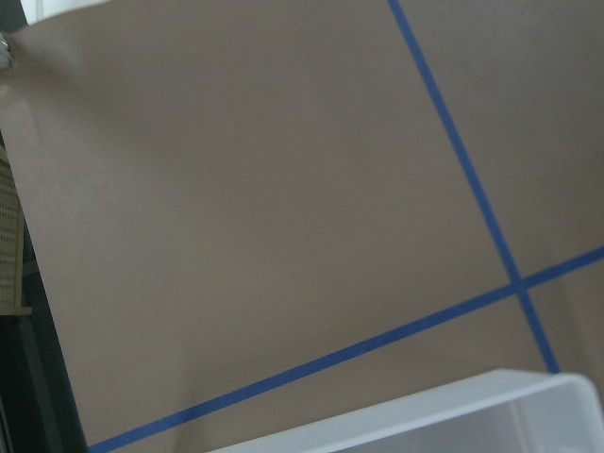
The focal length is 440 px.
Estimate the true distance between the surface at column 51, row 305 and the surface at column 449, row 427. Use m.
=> About 0.363 m.
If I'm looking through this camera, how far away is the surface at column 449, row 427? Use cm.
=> Close to 36.6 cm.
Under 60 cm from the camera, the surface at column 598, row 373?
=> Yes
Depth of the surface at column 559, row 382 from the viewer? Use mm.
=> About 280 mm from the camera.
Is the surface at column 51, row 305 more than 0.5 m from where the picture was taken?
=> No
